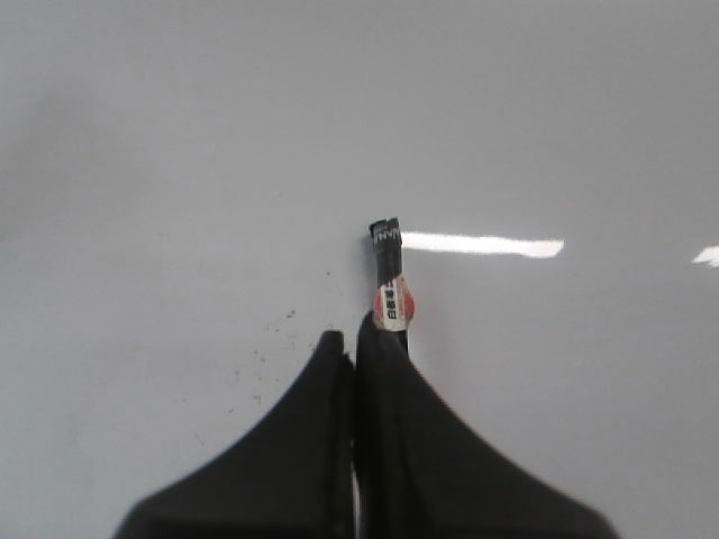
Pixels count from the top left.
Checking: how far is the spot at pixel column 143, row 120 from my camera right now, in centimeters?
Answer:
40.7 cm.
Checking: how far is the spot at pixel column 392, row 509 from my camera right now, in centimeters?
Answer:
6.9 cm.
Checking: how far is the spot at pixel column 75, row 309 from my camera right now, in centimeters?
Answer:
40.4 cm.
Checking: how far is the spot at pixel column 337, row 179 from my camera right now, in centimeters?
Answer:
41.1 cm.
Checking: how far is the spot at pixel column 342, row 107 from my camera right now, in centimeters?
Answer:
41.1 cm.
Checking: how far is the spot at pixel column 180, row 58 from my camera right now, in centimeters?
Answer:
40.9 cm.
